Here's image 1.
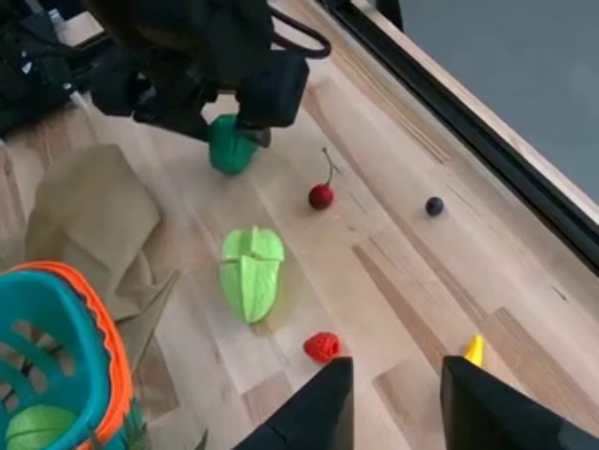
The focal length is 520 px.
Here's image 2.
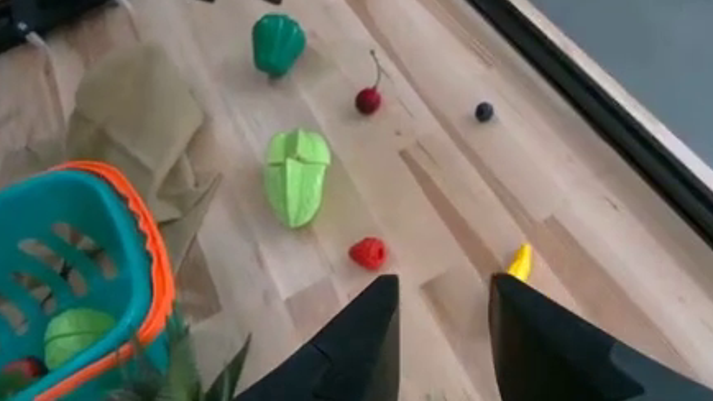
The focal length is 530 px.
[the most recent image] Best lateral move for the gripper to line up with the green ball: left.
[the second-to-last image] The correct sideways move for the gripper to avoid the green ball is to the right.
